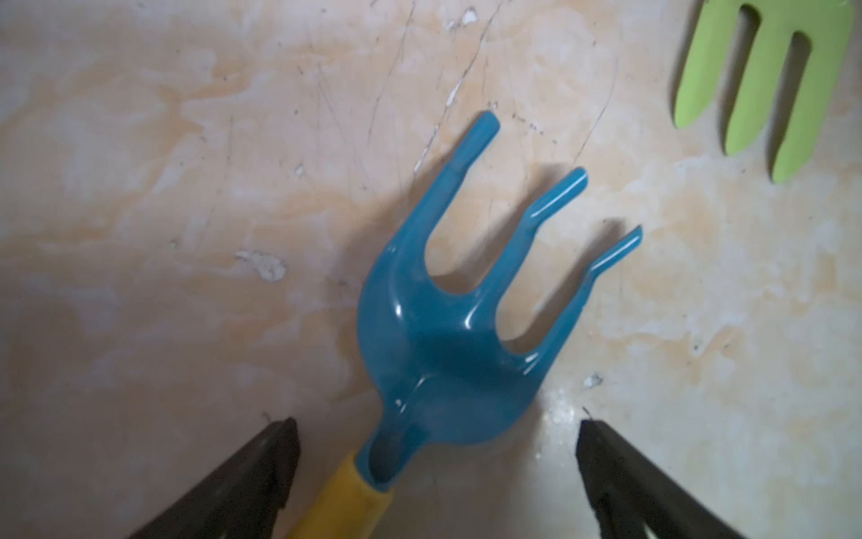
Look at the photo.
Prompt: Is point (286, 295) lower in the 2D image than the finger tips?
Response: no

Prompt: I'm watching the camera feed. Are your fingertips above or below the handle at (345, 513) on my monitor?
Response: above

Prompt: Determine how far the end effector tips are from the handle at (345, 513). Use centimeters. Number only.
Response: 3.1

